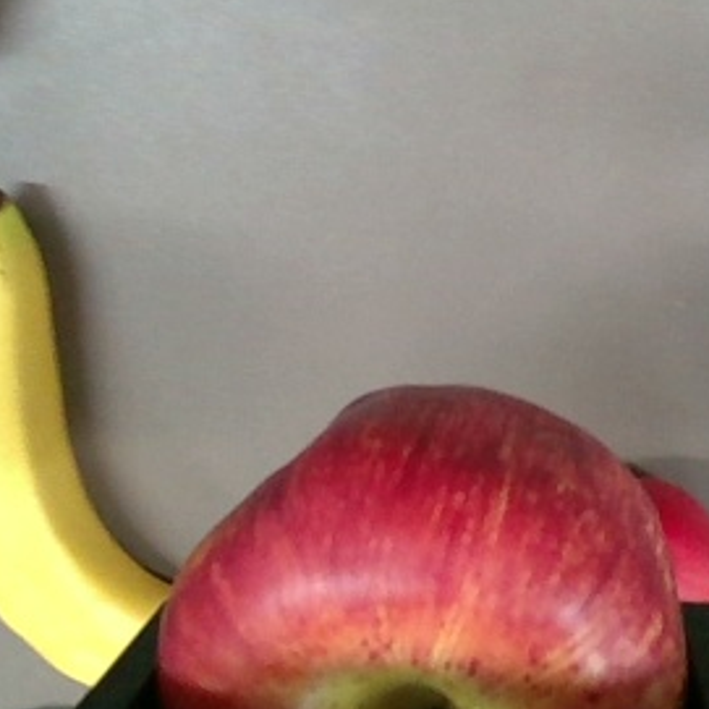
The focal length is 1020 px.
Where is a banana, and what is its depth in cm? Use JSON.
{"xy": [43, 555], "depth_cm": 32.9}
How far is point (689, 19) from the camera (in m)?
0.318
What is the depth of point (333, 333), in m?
0.346
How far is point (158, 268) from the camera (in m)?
0.343
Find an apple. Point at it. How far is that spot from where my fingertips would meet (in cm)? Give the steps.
Where the fingertips would meet: at (439, 674), depth ~ 16.4 cm
Apple: at (422, 652), depth ~ 11.4 cm
Ahead = object depth - fingertip depth = 11.4 - 16.4 = -5.0 cm
Right of the fingertips ~ 0.1 cm
Down from the fingertips ~ -2.2 cm
Distance = sqrt(ahead**2 + right**2 + down**2) = sqrt((-5.0)**2 + 0.1**2 + (-2.2)**2) = 5.5 cm
